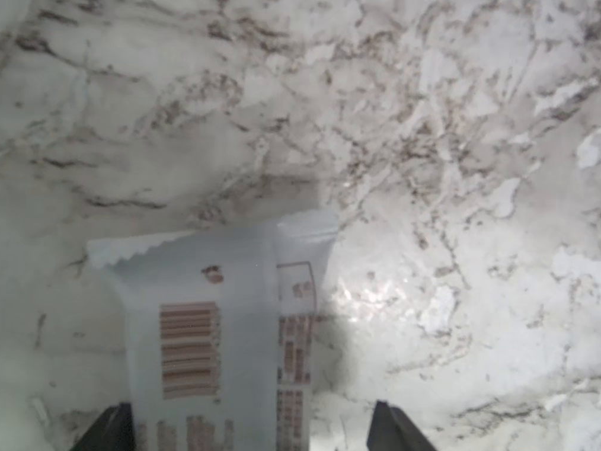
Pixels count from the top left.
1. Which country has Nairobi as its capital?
Kenya
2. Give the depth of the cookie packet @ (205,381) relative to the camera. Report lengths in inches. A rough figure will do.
approx. 3 inches
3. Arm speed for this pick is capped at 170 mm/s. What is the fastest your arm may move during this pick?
Your arm may move at up to 170 mm/s.
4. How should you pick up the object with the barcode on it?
Close your fingers gently on its sides so that you don't crush or tear it.
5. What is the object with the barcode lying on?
It is lying on a white surface with a brownish-grey marble pattern.
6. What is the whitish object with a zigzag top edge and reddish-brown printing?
A small sealed packet
